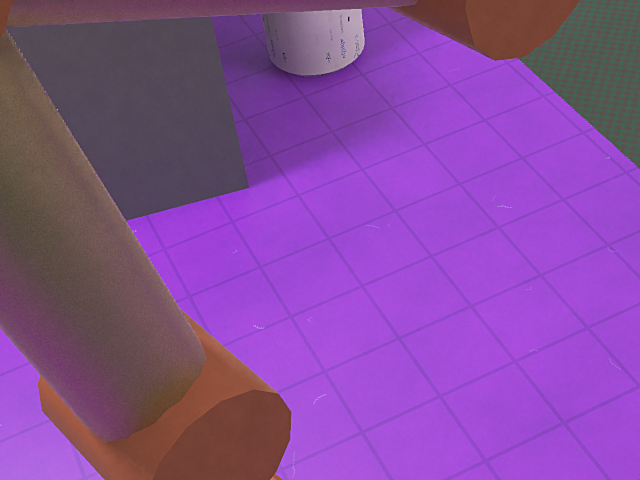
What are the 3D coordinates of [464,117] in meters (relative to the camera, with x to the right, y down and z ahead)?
(0.116, -0.099, 0.883)

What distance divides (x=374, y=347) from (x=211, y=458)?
0.260m

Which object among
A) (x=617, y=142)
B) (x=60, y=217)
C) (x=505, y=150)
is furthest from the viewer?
(x=617, y=142)

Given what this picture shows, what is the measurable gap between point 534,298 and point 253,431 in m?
0.306

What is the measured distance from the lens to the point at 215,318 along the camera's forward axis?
0.761m

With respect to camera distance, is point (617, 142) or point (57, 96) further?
point (617, 142)

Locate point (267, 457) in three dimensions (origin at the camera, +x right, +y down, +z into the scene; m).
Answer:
(-0.024, 0.101, 0.511)

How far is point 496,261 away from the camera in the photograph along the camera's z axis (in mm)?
767

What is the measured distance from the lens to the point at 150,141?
80.0 cm

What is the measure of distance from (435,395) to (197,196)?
26.3 cm

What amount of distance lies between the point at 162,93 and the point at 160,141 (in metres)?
0.042

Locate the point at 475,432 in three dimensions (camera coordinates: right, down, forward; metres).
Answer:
(0.095, 0.118, 0.669)

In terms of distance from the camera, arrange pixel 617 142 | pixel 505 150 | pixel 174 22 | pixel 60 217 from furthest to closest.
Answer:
1. pixel 617 142
2. pixel 505 150
3. pixel 174 22
4. pixel 60 217

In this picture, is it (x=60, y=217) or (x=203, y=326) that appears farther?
(x=203, y=326)

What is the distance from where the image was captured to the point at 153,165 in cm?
81.5

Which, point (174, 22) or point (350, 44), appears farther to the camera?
point (350, 44)

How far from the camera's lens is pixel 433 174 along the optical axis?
2.754 feet

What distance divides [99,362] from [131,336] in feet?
0.052

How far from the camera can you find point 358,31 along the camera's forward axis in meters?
0.937

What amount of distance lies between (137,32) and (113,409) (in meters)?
0.356

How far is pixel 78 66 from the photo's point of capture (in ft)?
2.437

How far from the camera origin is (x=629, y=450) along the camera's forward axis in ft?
2.124

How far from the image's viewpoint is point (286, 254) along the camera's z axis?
79.7cm
